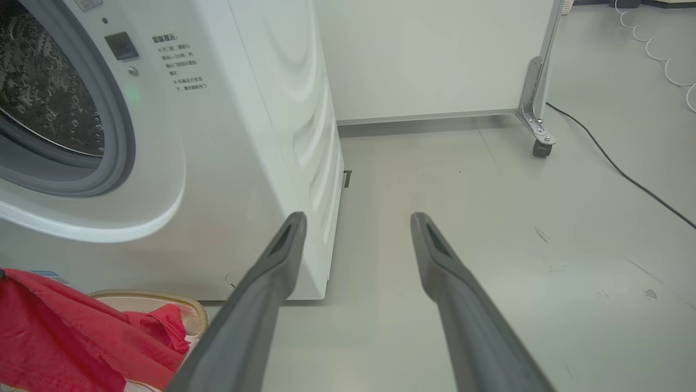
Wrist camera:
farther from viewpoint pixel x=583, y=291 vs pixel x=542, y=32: Pixel x=542, y=32
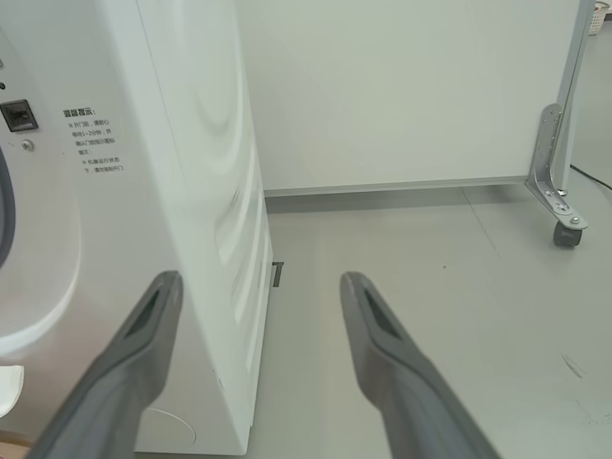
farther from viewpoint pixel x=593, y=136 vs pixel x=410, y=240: Pixel x=593, y=136
